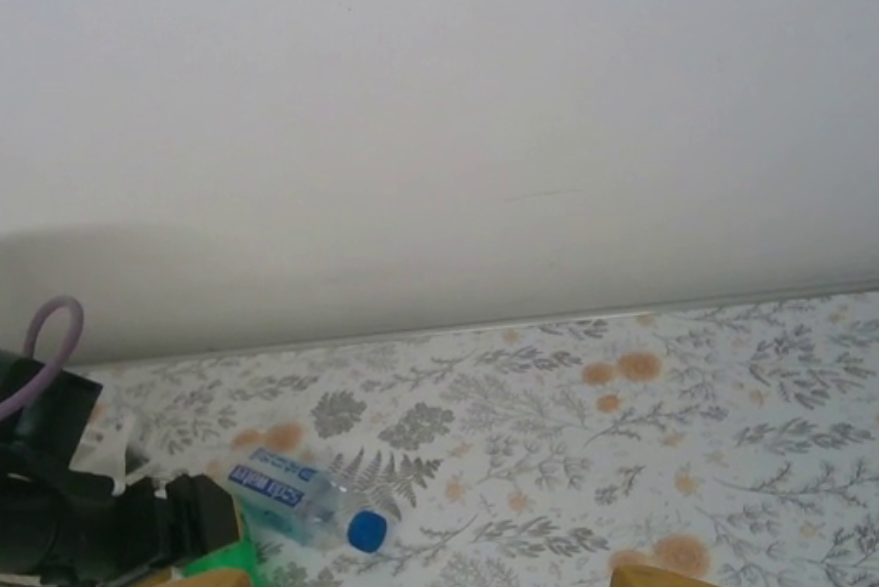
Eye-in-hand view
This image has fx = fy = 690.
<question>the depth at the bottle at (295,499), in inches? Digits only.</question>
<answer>22.3</answer>
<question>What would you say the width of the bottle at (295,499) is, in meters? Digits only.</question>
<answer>0.062</answer>
